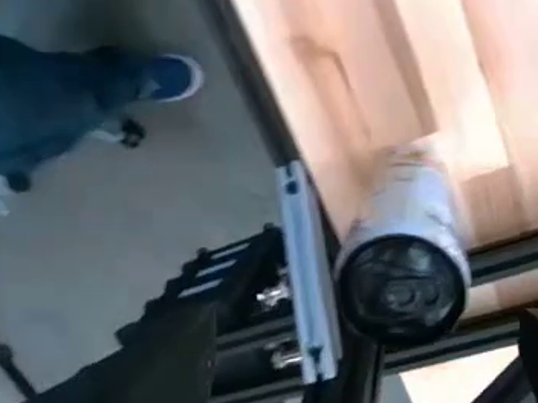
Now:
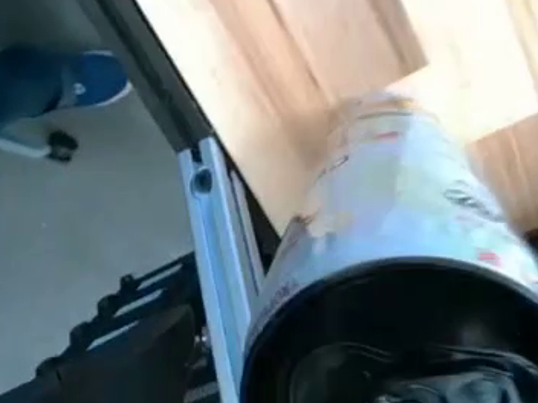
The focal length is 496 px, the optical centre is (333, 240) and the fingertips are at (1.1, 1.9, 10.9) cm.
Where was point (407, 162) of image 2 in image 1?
[412, 196]
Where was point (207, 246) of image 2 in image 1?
[292, 229]
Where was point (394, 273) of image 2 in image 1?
[400, 239]
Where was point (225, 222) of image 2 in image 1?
[305, 215]
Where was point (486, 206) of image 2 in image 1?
[443, 217]
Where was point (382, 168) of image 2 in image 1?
[400, 198]
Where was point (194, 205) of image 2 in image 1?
[284, 202]
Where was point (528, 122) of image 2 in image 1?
[500, 173]
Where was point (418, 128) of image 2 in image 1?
[422, 177]
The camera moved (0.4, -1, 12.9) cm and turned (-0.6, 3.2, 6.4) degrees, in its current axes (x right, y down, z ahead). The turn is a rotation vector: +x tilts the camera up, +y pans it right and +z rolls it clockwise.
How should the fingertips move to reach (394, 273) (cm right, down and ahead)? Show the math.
Same point in image 1: (400, 239)
Lens distortion: small
With the camera's turn undone = (400, 239) rotated by (0.6, -3.2, -6.4) degrees = (371, 228)
Shift in y = 228 - 273 = -45 px
Pixels from centre = 228 - 240 = -12 px
Depth = (focal length * move down - pixels from centre * move ahead) / shift = (496 * (-1) - (-12) * 12.9) / (-45) = (-496 - (-154.8)) / (-45) = -341.2 / (-45) = 7.6 cm
Right of the camera = (x - centre x) * depth / focal length = (394 - 333) * 7.6 / 496 = 0.9 cm
Down from the camera = (y - centre y) * depth / focal length = (273 - 240) * 7.6 / 496 = 0.5 cm
Offset = (right, down, depth) - fingertips = (0.9, 0.5, 7.6) - (1.1, 1.9, 10.9) = (-0.2, -1.4, -3.3) cm
Between the fingers? no
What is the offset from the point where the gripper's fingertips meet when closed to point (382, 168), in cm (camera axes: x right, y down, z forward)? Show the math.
Same point in image 1: (400, 198)
Lens distortion: small
With the camera's turn undone = (400, 198) rotated by (0.6, -3.2, -6.4) degrees = (367, 187)
Shift in y = 187 - 168 = 19 px
Pixels from centre = 187 - 240 = -53 px
Depth = (focal length * move down - pixels from centre * move ahead) / shift = (496 * (-1) - (-53) * 12.9) / 19 = (-496 - (-683.7)) / 19 = 187.7 / 19 = 9.9 cm
Right of the camera = (x - centre x) * depth / focal length = (382 - 333) * 9.9 / 496 = 1.0 cm
Down from the camera = (y - centre y) * depth / focal length = (168 - 240) * 9.9 / 496 = -1.4 cm
Offset = (right, down, depth) - fingertips = (1.0, -1.4, 9.9) - (1.1, 1.9, 10.9) = (-0.1, -3.3, -1.0) cm
Between the fingers? no
